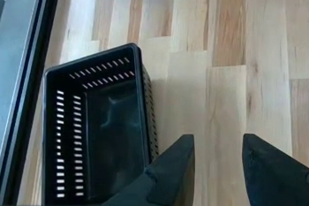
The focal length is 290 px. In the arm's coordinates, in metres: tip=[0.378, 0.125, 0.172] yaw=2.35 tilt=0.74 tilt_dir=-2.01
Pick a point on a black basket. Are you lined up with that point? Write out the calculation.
Black basket: pixel (97, 132)
Going straight down, the gripper lands at: (262, 177)
Offset right in the picture ≈ -0.179 m
Offset up in the picture ≈ 0.054 m
Picture right, in the arm's axes = (cos(yaw), sin(yaw)) = (cos(2.35), sin(2.35)) = (-0.703, 0.711)
Picture up, in the arm's axes = (-sin(yaw), cos(yaw)) = (-0.711, -0.703)
Move = offset right * picture right + offset up * picture up = -0.179 * (-0.703, 0.711) + 0.054 * (-0.711, -0.703) = (0.087, -0.165) m
Target = tip + move = (0.378, 0.125) + (0.087, -0.165) = (0.465, -0.040) m
Length of the move = sqrt(0.087^2 + (-0.165)^2) = 0.187 m
Lined up (within 0.02 m)? 0.187 >= 0.02, so no
